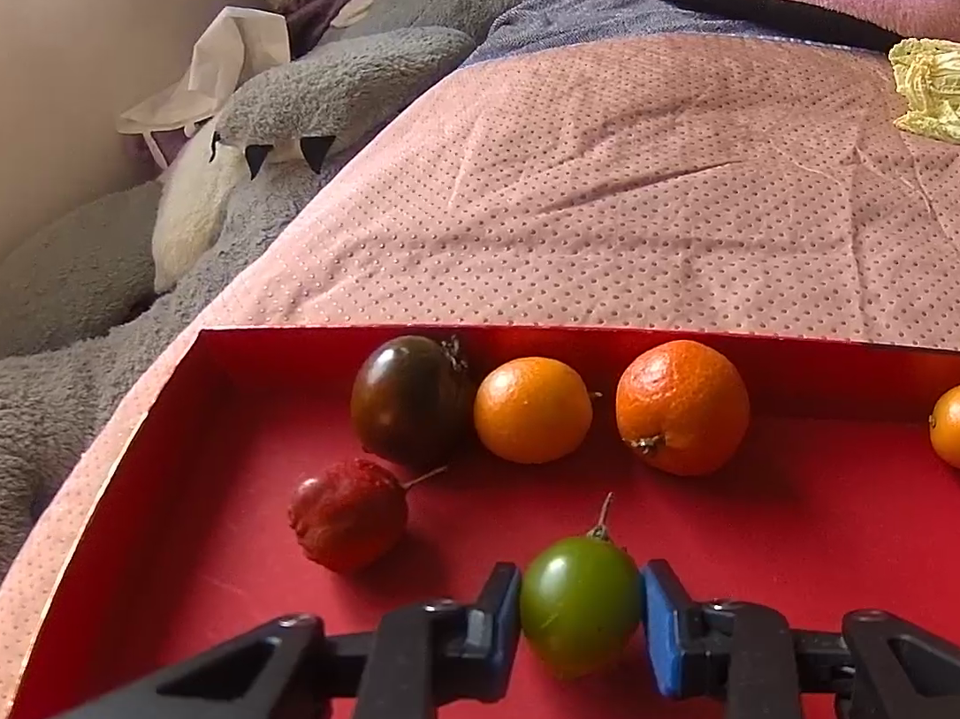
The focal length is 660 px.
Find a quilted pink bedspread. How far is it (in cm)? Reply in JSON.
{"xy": [691, 178], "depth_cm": 31.3}
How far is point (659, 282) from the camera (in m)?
0.272
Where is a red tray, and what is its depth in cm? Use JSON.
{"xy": [834, 509], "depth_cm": 19.5}
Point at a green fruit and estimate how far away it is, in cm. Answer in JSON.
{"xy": [578, 609], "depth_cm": 13.3}
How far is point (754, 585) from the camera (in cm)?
18.1
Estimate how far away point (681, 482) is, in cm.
20.3
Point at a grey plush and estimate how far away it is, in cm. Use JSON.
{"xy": [82, 274], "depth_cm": 67.7}
